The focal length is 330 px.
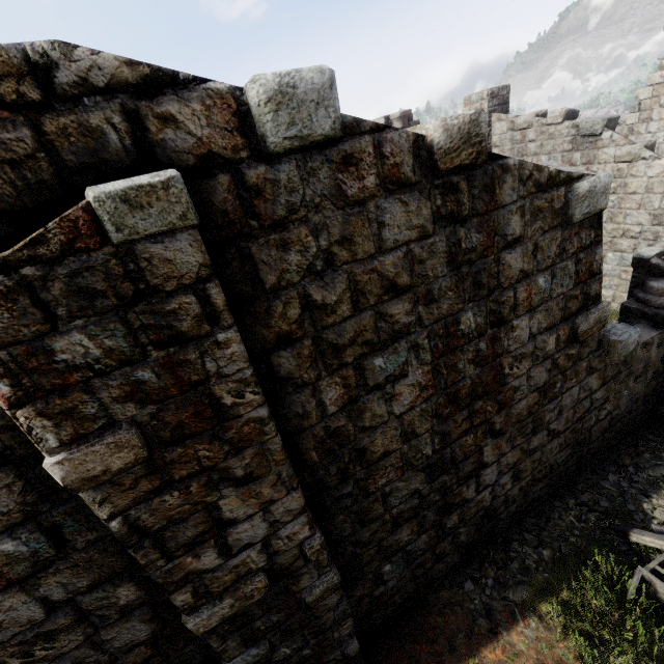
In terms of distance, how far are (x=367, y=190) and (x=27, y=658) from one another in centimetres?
481

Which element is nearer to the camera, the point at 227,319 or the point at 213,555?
the point at 227,319

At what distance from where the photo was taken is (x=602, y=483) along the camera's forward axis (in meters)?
6.54

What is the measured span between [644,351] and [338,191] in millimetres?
6982

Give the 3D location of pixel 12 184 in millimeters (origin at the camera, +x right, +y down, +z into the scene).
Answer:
(-1734, -804, 1805)

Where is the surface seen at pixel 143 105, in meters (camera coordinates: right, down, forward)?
(-1.10, -1.32, 1.94)

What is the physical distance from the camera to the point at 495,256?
3674mm

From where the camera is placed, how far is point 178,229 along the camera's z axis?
1879mm

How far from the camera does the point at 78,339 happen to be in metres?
1.84

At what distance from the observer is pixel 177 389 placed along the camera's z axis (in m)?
2.18

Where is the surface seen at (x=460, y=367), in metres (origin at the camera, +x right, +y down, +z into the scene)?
(1.56, 0.43, 4.03)

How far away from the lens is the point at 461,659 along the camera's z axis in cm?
479

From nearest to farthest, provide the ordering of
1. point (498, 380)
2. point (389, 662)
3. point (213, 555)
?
1. point (213, 555)
2. point (498, 380)
3. point (389, 662)

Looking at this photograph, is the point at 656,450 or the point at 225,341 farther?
the point at 656,450

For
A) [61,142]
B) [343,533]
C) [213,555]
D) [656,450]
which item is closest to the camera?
[61,142]

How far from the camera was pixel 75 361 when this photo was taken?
1867 mm

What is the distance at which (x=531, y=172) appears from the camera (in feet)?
11.5

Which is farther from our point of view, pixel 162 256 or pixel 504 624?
pixel 504 624

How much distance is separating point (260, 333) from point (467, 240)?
7.53 ft

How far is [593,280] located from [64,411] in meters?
6.08

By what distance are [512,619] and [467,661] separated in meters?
0.91

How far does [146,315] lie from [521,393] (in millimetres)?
4922

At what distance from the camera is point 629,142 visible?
33.5ft
